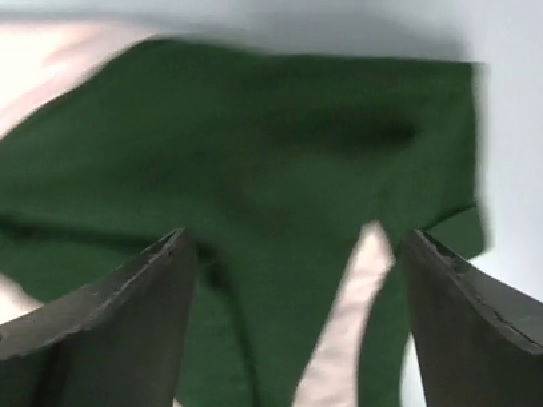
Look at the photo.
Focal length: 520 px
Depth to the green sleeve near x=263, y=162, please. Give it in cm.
Depth: 21.9 centimeters.
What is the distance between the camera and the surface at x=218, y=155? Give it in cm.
About 22.3 centimeters.
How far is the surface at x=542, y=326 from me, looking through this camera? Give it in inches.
The camera is 3.1 inches from the surface at x=542, y=326.
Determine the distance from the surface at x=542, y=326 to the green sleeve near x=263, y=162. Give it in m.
Close to 0.152 meters.
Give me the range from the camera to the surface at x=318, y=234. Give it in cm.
23.2 centimeters or so.
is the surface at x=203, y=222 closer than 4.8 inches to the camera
No.
